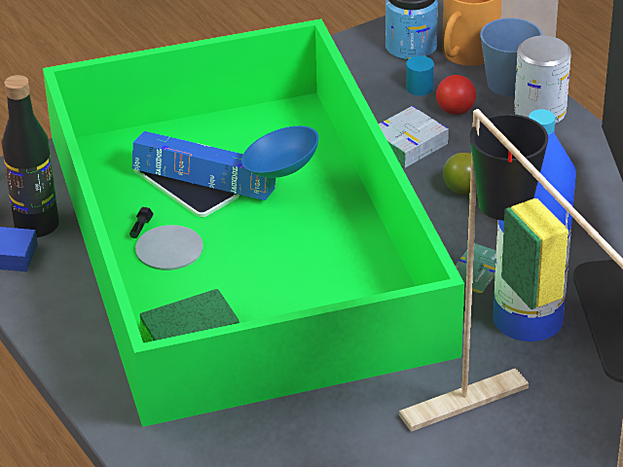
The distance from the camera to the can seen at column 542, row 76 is 267cm.
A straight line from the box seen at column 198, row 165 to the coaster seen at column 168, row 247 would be 14cm long.
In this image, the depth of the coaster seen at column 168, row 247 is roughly 252cm.
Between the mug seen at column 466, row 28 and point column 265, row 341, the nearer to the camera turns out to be point column 265, row 341.
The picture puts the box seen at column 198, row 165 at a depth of 260cm.
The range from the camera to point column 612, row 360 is 234cm.
